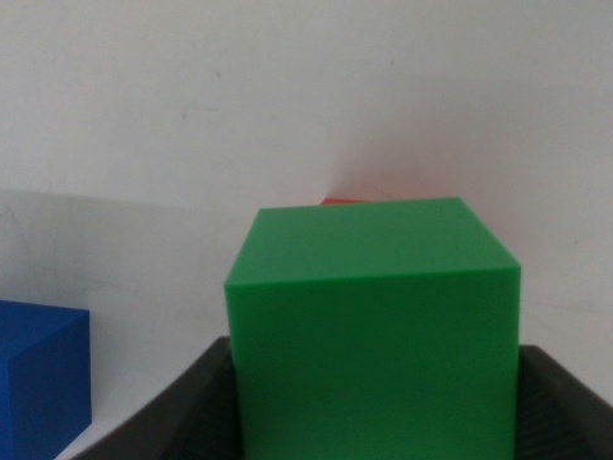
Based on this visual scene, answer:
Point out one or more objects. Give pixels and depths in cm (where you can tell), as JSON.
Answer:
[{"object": "red cube", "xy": [333, 201]}, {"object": "green cube", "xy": [374, 318], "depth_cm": 10.0}, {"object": "blue cube", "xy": [12, 371], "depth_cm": 18.9}]

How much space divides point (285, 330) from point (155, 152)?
141mm

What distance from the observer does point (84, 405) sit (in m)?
0.235

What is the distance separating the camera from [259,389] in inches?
4.08

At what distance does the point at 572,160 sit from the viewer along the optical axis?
198mm

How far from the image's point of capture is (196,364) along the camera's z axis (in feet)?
0.349

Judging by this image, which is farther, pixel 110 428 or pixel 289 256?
pixel 110 428

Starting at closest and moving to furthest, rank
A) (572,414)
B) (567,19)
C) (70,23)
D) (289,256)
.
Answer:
(572,414)
(289,256)
(567,19)
(70,23)

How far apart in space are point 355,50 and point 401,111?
27 millimetres

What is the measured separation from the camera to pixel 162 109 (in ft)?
0.718

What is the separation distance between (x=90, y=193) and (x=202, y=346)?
0.245 ft

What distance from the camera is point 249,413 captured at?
10.5 centimetres

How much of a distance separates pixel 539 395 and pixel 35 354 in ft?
0.555

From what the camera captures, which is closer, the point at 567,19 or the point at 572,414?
the point at 572,414

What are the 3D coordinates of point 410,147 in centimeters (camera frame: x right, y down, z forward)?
(3.7, -3.0, 20.6)

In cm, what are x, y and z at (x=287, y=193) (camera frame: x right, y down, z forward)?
(-0.7, -1.4, 21.7)

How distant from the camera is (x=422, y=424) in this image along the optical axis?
10.4 centimetres

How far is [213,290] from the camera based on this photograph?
230mm
